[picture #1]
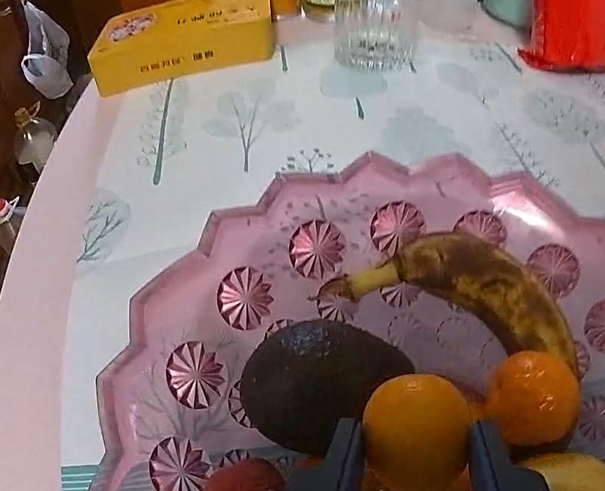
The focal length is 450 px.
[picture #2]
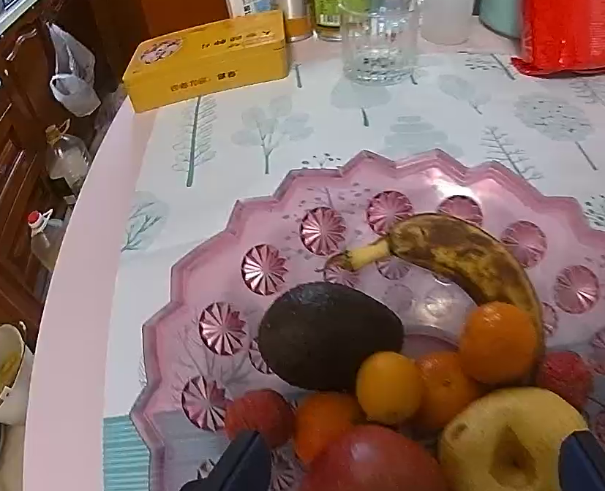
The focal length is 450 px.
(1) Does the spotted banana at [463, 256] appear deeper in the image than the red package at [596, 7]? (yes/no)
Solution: no
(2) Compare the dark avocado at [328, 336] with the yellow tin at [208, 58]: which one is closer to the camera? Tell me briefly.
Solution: The dark avocado is closer to the camera.
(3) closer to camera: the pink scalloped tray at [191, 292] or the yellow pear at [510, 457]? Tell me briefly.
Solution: That would be the yellow pear.
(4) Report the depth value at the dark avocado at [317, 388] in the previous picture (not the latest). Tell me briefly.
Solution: Depth: 6.5 in.
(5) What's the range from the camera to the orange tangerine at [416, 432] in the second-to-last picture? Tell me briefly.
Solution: The camera is 4.2 in from the orange tangerine at [416, 432] in the second-to-last picture.
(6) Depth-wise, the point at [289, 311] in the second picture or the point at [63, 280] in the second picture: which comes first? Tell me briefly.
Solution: I'd say the point at [289, 311] in the second picture.
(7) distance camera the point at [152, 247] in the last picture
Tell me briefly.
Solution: The camera is 13.7 in from the point at [152, 247] in the last picture.
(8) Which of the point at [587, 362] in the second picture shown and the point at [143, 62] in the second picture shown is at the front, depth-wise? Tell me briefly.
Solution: That would be the point at [587, 362] in the second picture shown.
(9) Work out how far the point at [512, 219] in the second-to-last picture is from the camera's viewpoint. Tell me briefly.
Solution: Roughly 8.5 in.
